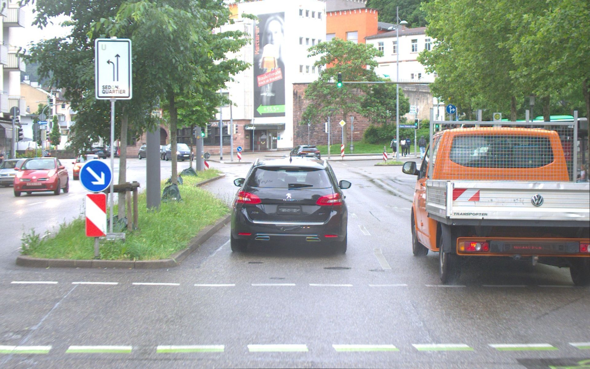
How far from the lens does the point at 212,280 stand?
12.8 metres

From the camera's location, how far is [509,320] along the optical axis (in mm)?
10536

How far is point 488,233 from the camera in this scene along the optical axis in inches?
450

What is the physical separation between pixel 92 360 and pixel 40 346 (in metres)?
0.74

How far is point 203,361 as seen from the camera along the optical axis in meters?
7.98

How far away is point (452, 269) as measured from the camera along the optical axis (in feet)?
40.6

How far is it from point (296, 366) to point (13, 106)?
5695cm

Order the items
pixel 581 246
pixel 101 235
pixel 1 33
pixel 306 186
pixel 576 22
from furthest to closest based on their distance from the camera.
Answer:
pixel 1 33 → pixel 576 22 → pixel 306 186 → pixel 101 235 → pixel 581 246

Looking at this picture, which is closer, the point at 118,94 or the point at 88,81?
the point at 118,94

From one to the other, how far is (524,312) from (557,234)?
99 centimetres

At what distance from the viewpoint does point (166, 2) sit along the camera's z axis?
52.8 feet

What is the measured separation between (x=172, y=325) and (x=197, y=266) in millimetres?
4660

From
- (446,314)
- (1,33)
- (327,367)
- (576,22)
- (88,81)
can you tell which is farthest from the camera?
(1,33)

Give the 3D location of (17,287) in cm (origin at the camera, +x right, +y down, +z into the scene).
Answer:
(-308, 119, 1179)

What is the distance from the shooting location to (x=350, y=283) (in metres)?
12.8

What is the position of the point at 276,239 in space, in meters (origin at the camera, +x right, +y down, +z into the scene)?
(-0.24, 0.81, 14.72)

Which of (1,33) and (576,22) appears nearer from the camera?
(576,22)

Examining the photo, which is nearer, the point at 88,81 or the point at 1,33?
the point at 88,81

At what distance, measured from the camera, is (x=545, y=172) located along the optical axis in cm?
1330

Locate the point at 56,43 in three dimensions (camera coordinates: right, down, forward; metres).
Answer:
(-3.65, -2.10, 16.27)

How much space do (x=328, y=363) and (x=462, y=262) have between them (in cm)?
418

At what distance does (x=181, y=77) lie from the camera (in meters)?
15.7

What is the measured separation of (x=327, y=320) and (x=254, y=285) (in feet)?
8.42
